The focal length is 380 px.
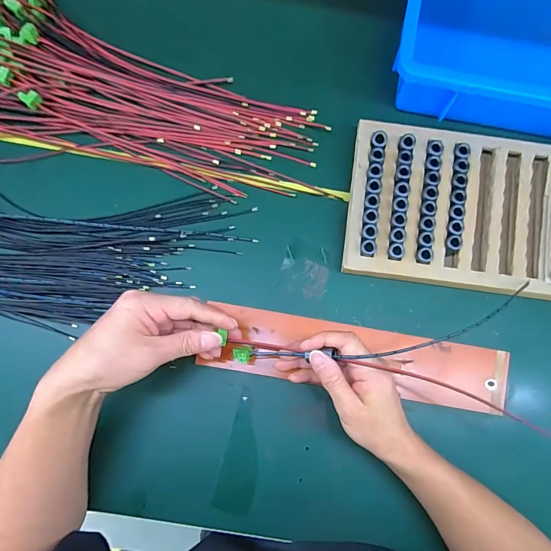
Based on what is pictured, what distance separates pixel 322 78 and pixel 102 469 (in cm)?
51.9

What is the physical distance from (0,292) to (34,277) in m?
0.04

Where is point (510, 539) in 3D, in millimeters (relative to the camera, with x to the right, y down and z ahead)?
(219, 245, 298)

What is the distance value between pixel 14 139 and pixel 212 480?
17.57 inches

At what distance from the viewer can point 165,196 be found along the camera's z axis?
463 mm

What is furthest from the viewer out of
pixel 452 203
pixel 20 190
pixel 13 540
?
pixel 20 190

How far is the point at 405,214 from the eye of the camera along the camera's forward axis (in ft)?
1.38

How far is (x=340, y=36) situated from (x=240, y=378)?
44.2cm

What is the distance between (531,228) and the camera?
0.42 metres

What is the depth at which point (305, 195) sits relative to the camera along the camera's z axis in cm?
45.9

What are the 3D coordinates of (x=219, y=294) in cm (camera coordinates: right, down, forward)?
(-6.1, 2.7, 43.9)

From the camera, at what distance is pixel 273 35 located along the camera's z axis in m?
0.52

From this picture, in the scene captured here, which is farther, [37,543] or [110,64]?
[110,64]

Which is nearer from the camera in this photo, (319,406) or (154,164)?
(319,406)

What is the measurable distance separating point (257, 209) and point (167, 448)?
0.943ft

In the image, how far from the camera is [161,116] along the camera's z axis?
1.591 ft

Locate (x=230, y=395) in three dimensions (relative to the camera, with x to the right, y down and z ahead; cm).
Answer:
(-4.8, 13.6, 40.9)

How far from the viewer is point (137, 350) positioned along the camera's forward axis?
1.072ft

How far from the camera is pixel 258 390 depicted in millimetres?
411

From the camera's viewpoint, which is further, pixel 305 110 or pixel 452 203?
pixel 305 110

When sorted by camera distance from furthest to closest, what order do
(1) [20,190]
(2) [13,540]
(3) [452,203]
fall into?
(1) [20,190] → (3) [452,203] → (2) [13,540]

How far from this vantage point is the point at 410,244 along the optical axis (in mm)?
413

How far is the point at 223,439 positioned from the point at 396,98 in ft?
1.45
